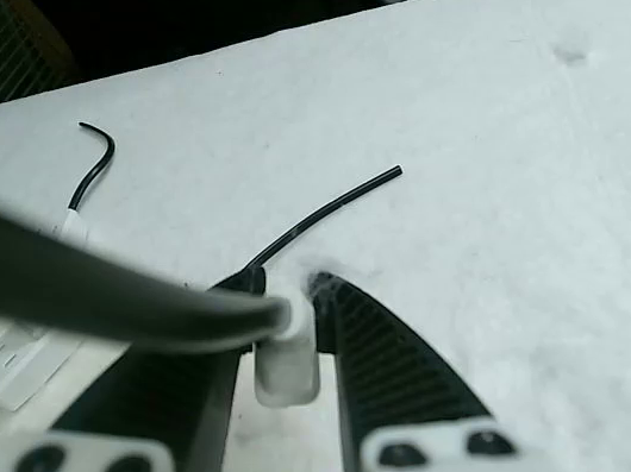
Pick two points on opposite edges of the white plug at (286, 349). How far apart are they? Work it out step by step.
Physical span: about 1.3 cm
Edges: (255, 349), (316, 349)
Span in the image = 316 - 255 = 61 px
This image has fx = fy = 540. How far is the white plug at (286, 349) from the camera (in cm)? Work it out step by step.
Distance from the camera = focal length * physical span / span in the image = 540 * 1.3 / 61 = 11.5 cm
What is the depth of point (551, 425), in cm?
19.3
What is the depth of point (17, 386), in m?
0.262
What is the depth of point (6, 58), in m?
1.256
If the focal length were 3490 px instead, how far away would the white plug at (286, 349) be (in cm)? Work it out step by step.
Distance from the camera = focal length * physical span / span in the image = 3490 * 1.3 / 61 = 74.4 cm
